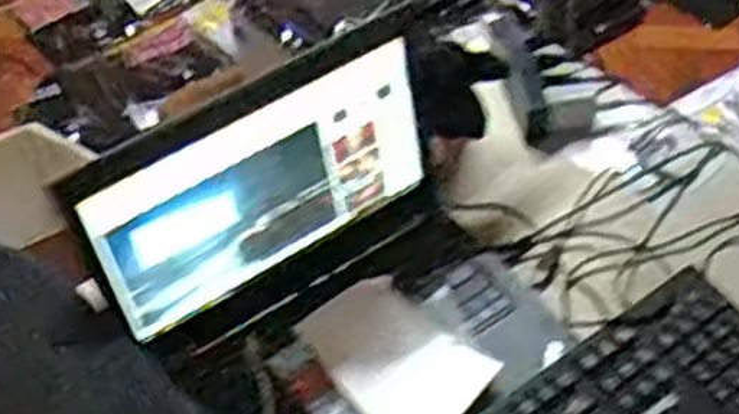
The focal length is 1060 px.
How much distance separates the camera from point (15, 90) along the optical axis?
2128 millimetres

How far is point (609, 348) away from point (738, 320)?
10.9 cm

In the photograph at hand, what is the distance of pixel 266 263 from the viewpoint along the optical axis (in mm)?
867

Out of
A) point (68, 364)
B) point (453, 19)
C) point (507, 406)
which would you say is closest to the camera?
point (68, 364)

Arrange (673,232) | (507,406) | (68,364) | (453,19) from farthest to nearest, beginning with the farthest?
(453,19) → (673,232) → (507,406) → (68,364)

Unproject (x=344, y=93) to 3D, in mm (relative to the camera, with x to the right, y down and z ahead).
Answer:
(-19, -88, 827)

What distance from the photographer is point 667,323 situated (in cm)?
81.8

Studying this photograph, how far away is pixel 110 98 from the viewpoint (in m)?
2.052

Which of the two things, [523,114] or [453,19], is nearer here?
[523,114]

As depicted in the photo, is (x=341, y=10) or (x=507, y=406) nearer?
(x=507, y=406)

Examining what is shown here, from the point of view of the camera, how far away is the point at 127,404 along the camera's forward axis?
2.348 ft

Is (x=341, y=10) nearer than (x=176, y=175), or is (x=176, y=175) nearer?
(x=176, y=175)

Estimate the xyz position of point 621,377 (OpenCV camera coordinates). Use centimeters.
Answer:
(18.9, 12.8, 78.7)

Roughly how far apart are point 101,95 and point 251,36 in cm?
91.8

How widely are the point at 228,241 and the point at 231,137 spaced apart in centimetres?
8.5

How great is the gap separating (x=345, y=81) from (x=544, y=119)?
24.1 cm

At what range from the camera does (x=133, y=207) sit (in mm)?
767

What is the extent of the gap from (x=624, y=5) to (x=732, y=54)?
278 millimetres

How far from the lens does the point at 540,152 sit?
98.8 centimetres

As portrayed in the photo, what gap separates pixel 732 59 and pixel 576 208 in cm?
118.1

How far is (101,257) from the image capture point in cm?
77.2

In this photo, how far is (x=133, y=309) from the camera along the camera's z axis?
806mm

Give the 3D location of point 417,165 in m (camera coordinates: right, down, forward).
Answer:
(0.041, -0.035, 0.892)
